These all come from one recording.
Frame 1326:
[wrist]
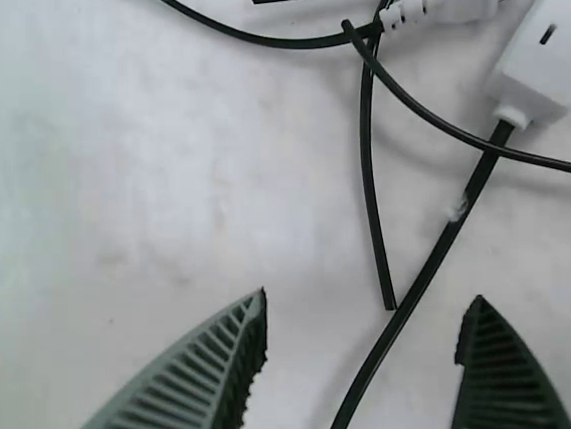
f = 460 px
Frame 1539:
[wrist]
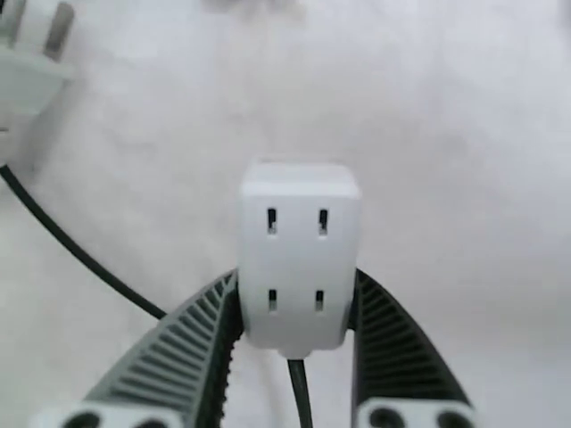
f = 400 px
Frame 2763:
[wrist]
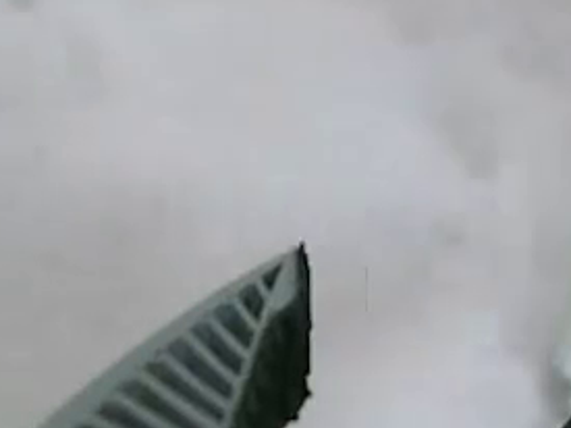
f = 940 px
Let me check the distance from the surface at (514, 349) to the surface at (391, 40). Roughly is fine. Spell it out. sixty-three millimetres
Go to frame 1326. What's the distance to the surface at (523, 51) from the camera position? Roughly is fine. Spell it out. one hundred thirty-two millimetres
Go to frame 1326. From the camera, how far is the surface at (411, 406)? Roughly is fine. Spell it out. one hundred forty-nine millimetres
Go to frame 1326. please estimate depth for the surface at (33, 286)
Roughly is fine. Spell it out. one hundred sixty-four millimetres
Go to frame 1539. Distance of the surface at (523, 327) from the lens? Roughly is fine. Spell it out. one hundred fifty millimetres
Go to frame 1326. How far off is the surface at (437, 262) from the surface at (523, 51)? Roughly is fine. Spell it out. sixty-six millimetres
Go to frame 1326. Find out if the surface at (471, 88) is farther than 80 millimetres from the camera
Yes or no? yes
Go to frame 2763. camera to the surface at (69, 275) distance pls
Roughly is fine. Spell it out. one hundred ninety-six millimetres
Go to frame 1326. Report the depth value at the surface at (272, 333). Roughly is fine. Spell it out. one hundred fifty-four millimetres
